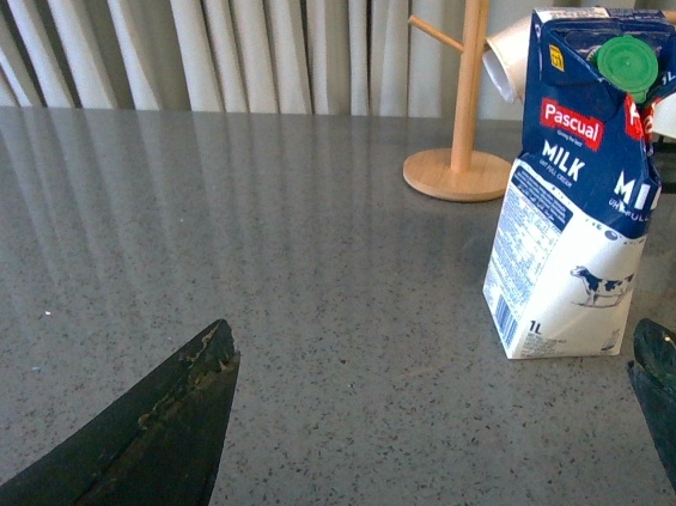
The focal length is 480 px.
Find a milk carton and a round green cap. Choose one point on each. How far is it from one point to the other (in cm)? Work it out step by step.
Milk carton: pixel (583, 186), depth ≈ 25.2 cm
Round green cap: pixel (626, 60), depth ≈ 22.9 cm
Difference in the image plane ≈ 6.0 cm
Depth difference = 25.2 - 22.9 = 2.3 cm
Total distance = √(difference in the image plane² + depth difference²) = √(6.0² + 2.3²) = 6.4 cm
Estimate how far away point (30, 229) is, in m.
0.425
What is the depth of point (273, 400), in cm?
26.9
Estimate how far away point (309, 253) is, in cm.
40.4
